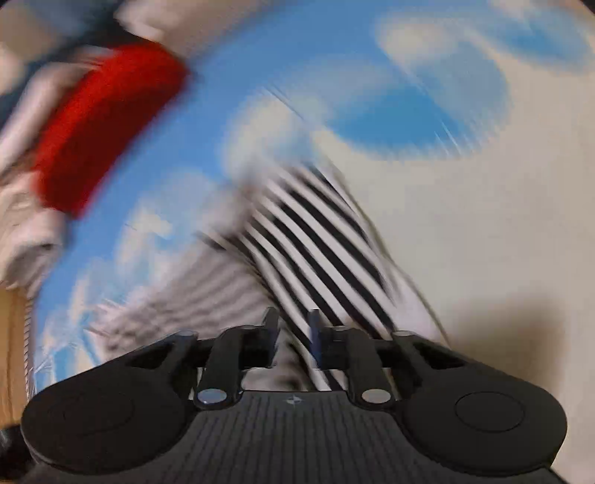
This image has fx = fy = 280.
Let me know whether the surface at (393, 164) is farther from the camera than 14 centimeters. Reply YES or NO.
YES.

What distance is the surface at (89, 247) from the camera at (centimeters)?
58.6 centimeters.

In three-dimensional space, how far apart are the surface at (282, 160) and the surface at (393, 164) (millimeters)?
141 millimeters.

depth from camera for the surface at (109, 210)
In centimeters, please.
58.9 centimeters.

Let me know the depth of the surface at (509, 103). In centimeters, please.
21.1 centimeters.

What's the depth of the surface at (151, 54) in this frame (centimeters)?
55.0 centimeters.

